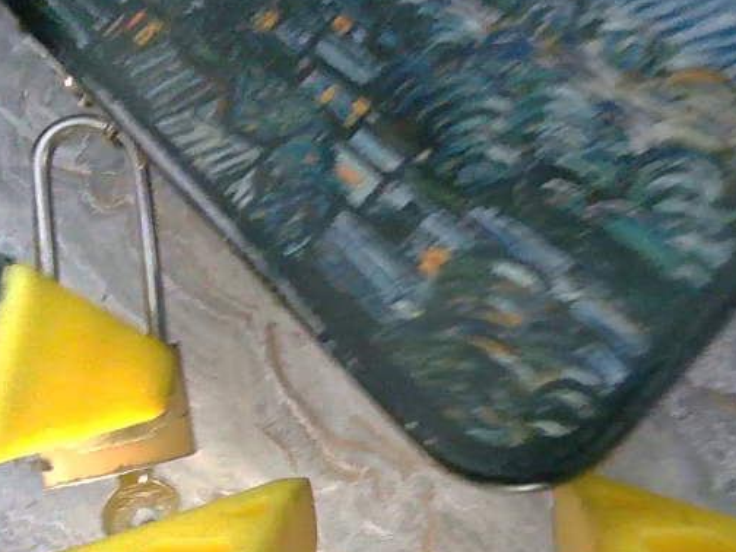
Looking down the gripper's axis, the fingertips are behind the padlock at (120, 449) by 2.5 centimetres.
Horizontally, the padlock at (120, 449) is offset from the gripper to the left.
